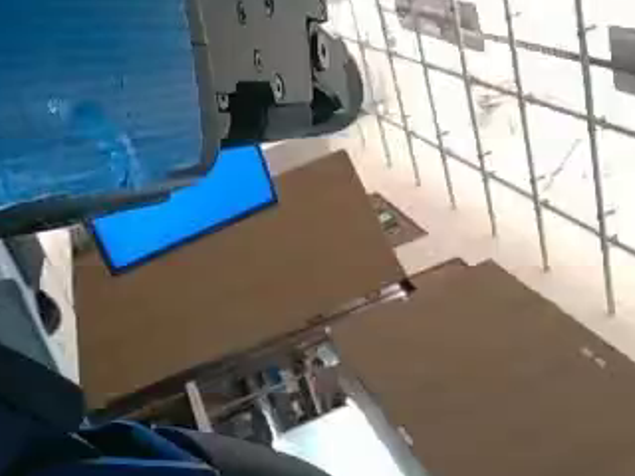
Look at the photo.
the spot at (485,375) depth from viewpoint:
314.8 cm
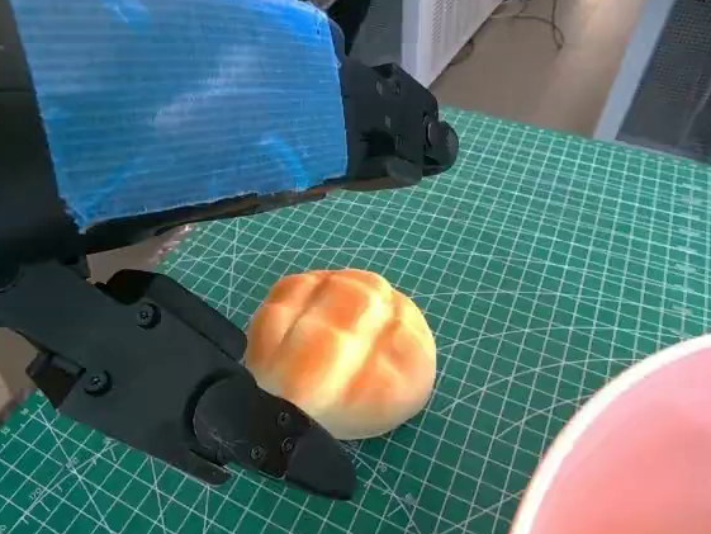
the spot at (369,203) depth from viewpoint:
29.7 cm
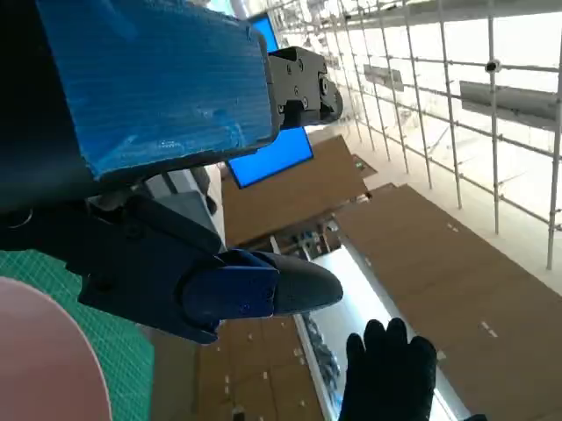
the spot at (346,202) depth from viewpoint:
444.3 cm
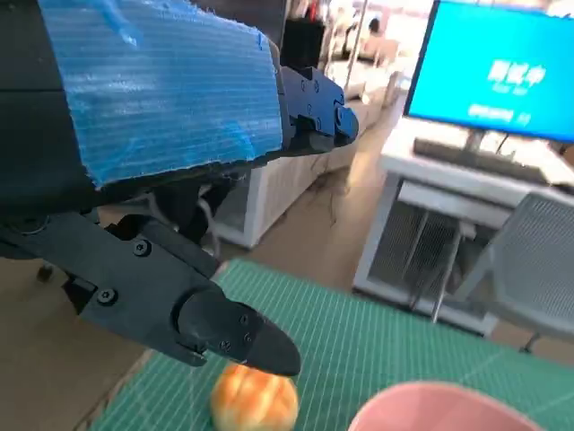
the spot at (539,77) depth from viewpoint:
101.9 cm
